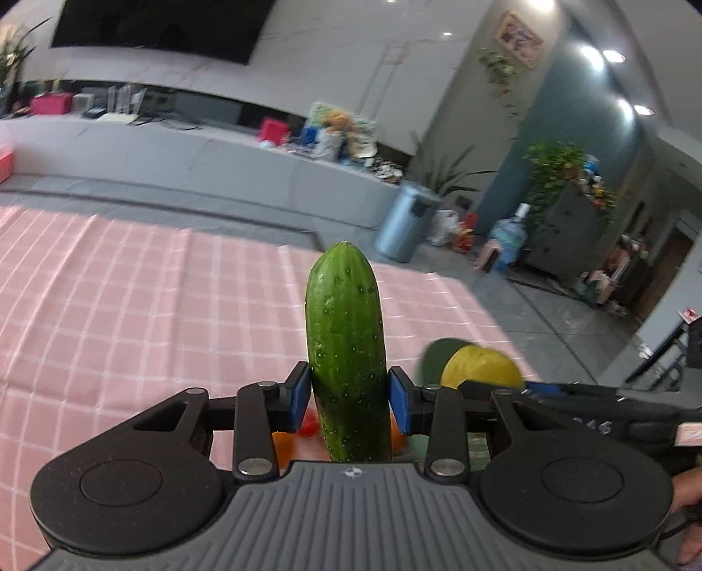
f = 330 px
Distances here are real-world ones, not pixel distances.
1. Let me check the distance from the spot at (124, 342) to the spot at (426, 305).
approx 49.8 cm
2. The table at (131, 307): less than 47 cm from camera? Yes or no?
yes
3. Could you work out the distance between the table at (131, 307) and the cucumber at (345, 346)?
31.9 cm or so.
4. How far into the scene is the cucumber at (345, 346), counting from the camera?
I'd say 12.7 cm.
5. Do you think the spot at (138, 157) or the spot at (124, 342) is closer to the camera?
The spot at (124, 342) is nearer the lens.
